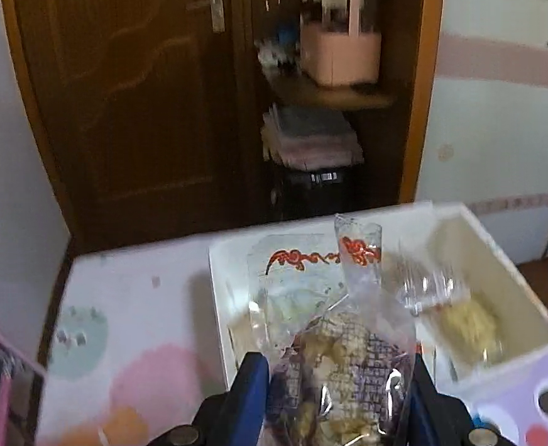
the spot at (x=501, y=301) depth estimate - 37.8 centimetres
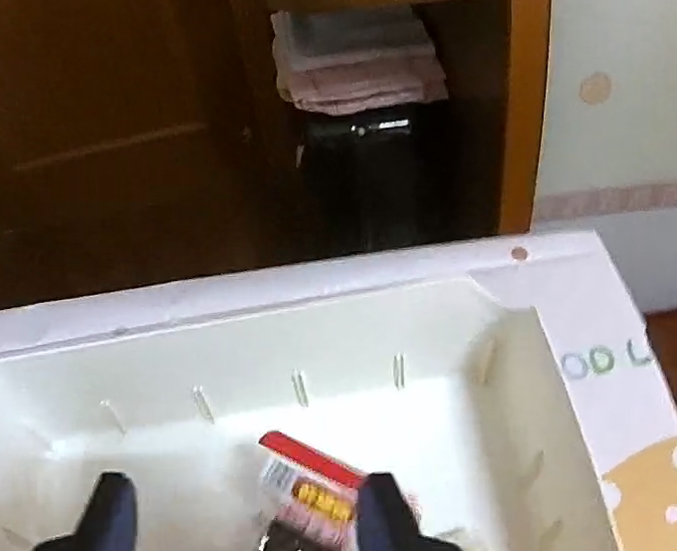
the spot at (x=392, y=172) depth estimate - 111.6 centimetres
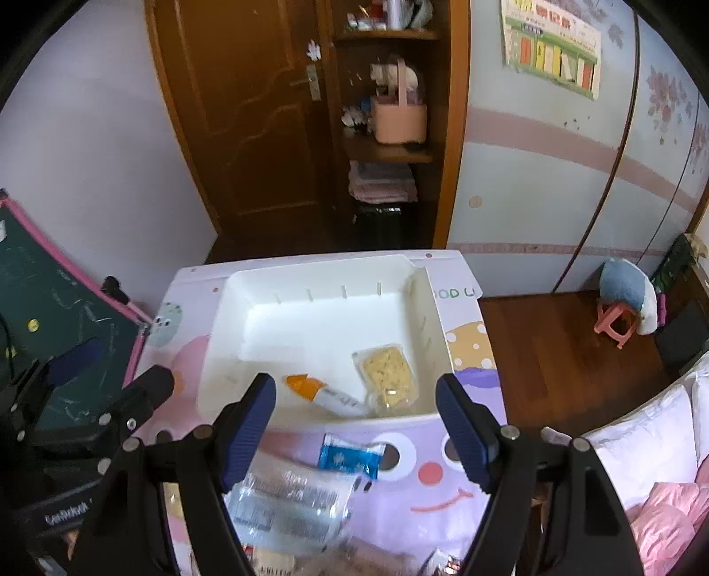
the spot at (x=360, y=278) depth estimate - 43.9 centimetres
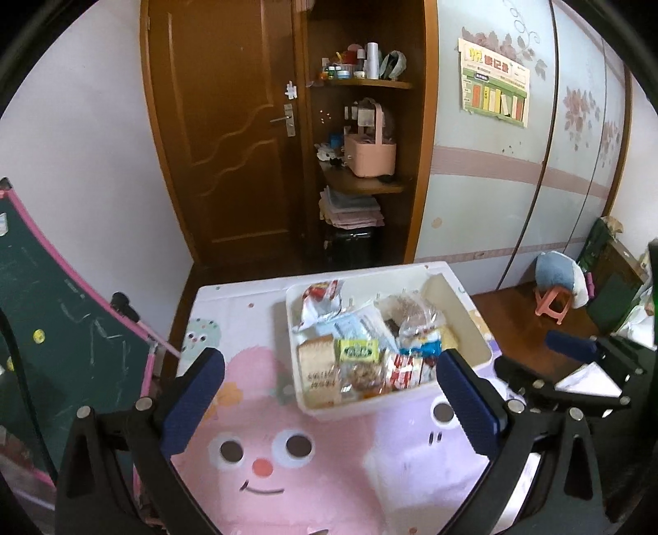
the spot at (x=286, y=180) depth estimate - 141.2 centimetres
